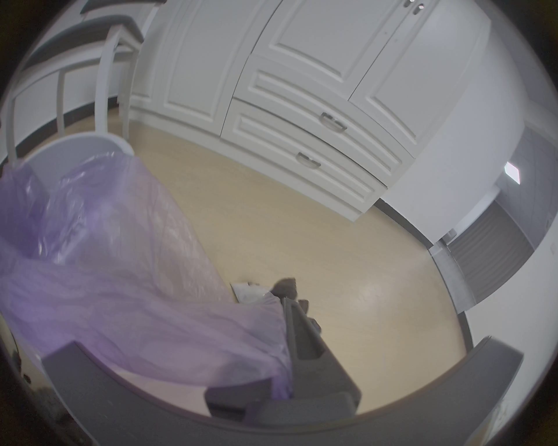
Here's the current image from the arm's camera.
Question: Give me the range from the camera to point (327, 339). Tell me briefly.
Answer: Maybe 0.304 m.

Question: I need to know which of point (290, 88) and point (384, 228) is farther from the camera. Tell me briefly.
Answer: Farther: point (384, 228)

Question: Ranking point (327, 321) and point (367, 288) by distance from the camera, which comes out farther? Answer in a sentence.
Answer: Point (367, 288) is further.

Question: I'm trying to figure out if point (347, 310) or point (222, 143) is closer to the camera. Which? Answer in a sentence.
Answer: That's point (347, 310).

